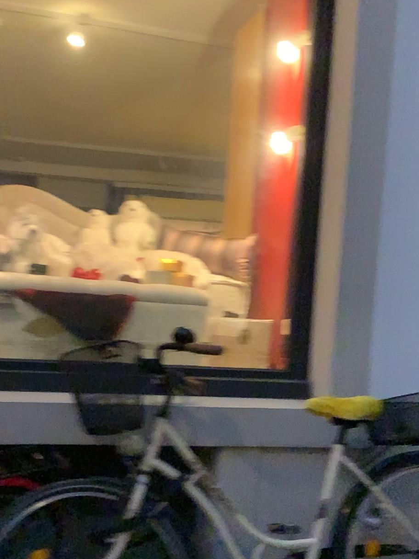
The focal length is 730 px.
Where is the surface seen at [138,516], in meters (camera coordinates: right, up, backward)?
(-0.26, -0.89, -2.68)

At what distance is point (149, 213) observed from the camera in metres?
2.85

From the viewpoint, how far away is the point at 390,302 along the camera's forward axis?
115 inches

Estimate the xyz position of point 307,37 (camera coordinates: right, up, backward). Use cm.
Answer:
(39, 96, -299)

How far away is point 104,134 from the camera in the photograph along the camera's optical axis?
2.79m

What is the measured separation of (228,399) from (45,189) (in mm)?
1031

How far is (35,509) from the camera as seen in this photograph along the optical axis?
8.06 feet

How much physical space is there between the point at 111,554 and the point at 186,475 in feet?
1.52

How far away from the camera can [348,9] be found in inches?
113

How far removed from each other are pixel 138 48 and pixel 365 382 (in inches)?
61.5

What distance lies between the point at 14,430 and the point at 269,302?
1186 millimetres

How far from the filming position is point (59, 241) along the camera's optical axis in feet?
8.98

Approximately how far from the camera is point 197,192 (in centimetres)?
291

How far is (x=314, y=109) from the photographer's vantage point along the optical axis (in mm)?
2964

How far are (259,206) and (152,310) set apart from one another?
2.01 ft

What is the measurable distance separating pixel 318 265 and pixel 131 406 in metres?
0.97

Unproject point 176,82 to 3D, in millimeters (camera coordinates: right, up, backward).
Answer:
(-129, 765, -2894)

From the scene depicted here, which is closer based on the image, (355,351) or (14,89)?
(14,89)

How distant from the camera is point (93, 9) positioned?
2.81 m
